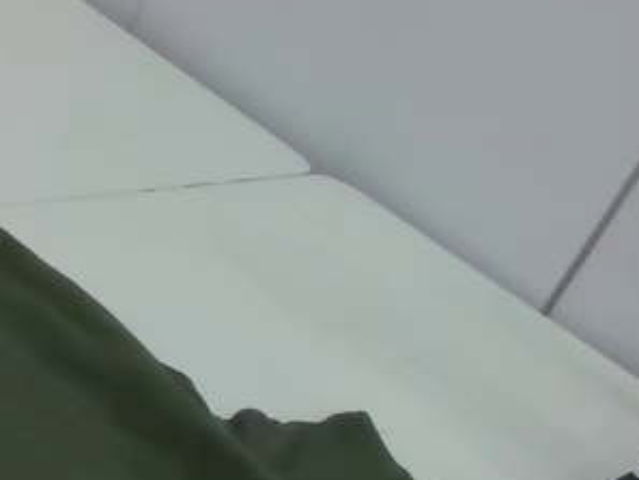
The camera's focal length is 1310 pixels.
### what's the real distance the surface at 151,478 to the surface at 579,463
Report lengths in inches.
That's roughly 11.5 inches.

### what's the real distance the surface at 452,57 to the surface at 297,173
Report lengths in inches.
That's roughly 5.0 inches.

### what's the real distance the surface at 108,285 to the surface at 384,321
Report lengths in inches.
That's roughly 7.4 inches.

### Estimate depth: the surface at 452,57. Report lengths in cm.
The camera is 89.2 centimeters from the surface at 452,57.

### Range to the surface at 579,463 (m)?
I'd say 0.685 meters.

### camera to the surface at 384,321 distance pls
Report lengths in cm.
That's 73.2 centimeters.

